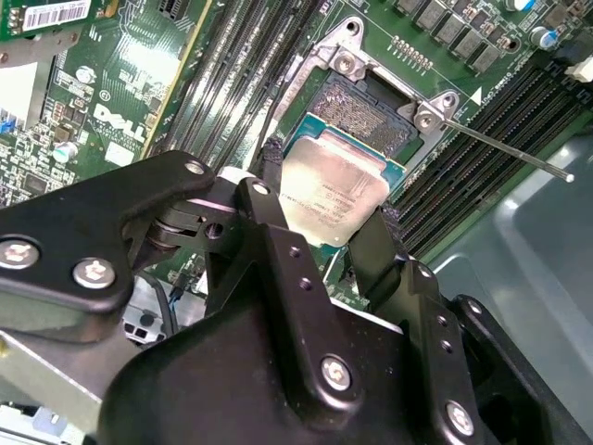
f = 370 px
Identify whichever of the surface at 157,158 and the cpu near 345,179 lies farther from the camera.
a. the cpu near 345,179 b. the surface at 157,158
a
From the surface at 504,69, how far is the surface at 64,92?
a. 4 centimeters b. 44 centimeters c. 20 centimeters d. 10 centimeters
c
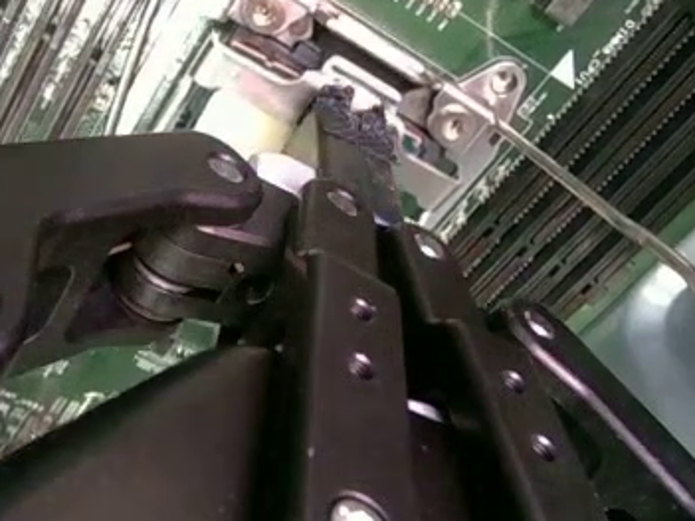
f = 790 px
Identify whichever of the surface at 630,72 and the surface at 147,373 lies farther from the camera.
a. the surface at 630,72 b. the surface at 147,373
b
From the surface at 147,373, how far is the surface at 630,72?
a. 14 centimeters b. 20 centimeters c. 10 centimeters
a
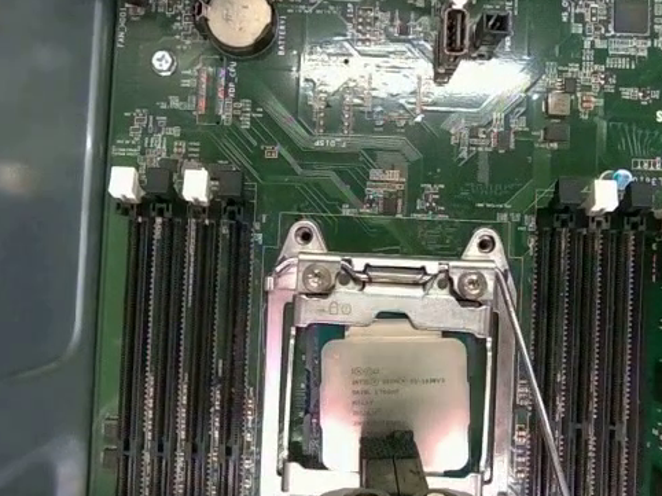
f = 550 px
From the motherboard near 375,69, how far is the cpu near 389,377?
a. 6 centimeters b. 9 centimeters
b
